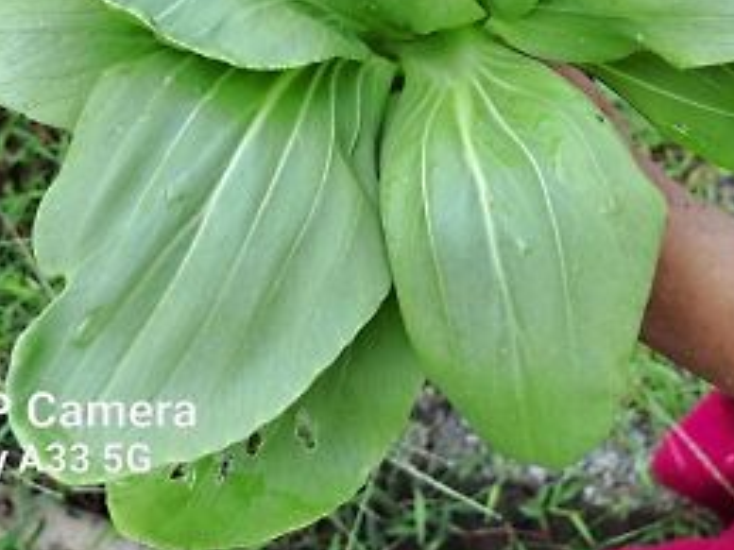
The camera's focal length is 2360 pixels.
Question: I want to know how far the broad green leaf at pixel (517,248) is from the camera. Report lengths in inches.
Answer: Its depth is about 25.9 inches.

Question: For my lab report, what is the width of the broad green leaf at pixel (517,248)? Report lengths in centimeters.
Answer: roughly 7.8 centimeters

